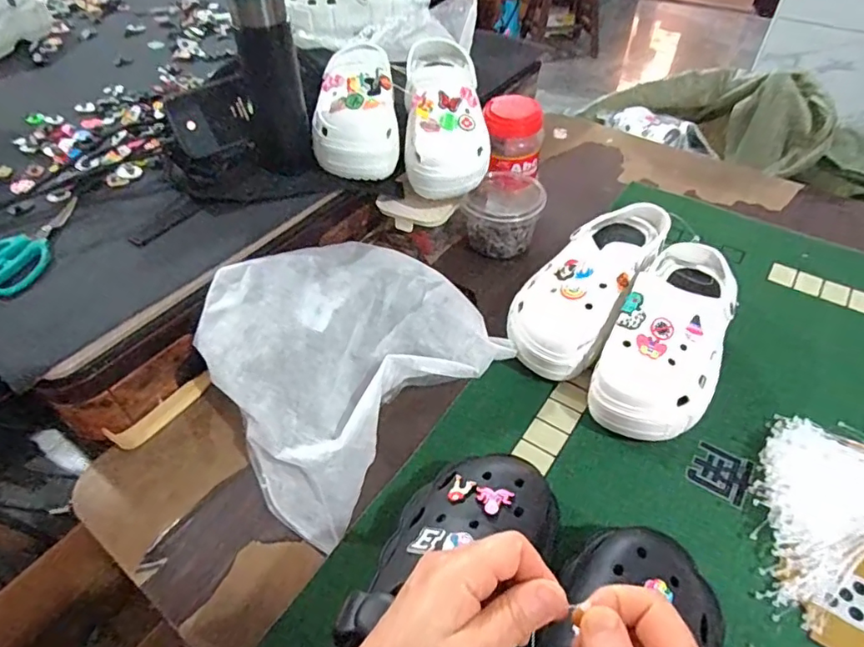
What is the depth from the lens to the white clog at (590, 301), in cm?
63.2
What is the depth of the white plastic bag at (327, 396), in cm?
58.4
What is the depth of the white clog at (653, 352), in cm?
58.2
